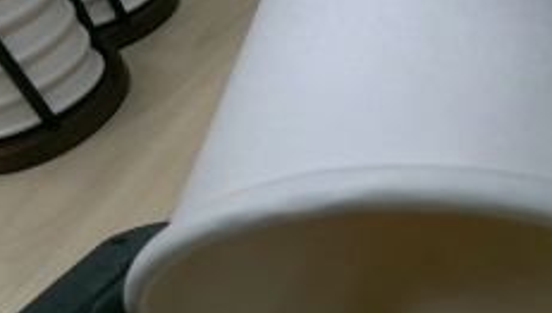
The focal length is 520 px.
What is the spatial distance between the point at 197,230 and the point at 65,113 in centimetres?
25.0

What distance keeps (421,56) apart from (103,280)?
51 millimetres

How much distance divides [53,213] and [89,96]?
0.070 meters

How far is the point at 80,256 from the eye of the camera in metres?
0.226

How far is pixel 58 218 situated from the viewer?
0.247 meters

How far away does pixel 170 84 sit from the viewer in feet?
1.004

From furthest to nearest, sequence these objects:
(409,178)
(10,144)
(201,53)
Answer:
(201,53), (10,144), (409,178)

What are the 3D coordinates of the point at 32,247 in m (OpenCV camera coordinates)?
(-0.104, 0.040, 0.238)

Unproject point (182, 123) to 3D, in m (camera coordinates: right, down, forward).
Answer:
(-0.046, -0.016, 0.277)

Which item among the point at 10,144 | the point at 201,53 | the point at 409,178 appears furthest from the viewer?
the point at 201,53

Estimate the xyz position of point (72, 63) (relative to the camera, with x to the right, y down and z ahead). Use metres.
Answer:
(-0.100, -0.045, 0.282)

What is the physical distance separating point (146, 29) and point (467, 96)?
32.9 cm

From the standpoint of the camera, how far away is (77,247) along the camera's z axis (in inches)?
9.05

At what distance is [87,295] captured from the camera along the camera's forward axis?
0.232 ft

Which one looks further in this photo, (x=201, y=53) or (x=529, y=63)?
(x=201, y=53)

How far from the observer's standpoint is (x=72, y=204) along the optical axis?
0.252 m

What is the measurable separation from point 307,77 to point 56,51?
0.806 ft

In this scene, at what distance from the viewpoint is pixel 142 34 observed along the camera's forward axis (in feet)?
1.161

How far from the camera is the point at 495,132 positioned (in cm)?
4.6

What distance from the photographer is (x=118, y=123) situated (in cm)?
29.1

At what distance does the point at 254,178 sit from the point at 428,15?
2.8 cm

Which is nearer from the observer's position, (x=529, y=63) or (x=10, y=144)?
(x=529, y=63)
